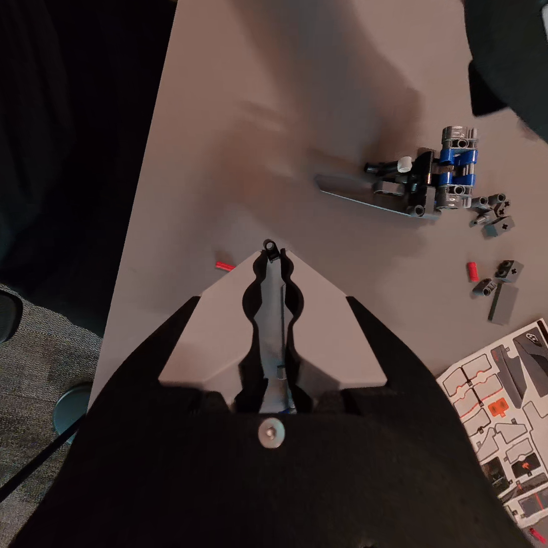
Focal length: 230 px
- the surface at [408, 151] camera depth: 7.1 in
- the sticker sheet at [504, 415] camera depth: 7.5 in
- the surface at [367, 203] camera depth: 6.6 in
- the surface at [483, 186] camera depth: 7.3 in
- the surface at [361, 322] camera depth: 3.3 in
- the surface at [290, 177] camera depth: 6.8 in
